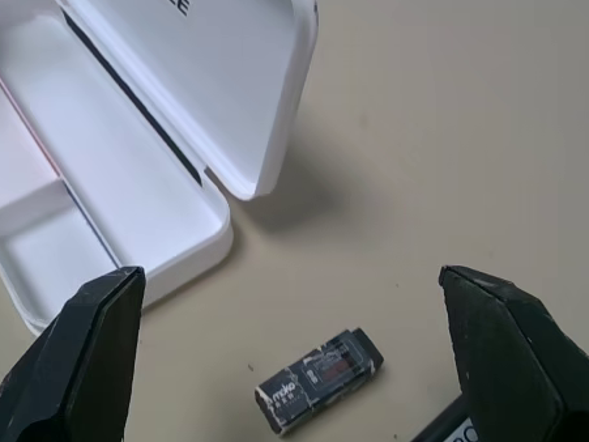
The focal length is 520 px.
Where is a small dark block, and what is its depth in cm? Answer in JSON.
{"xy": [318, 377], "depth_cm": 16.6}
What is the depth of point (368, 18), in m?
0.27
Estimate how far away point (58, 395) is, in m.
0.08
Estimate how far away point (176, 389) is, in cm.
17.2
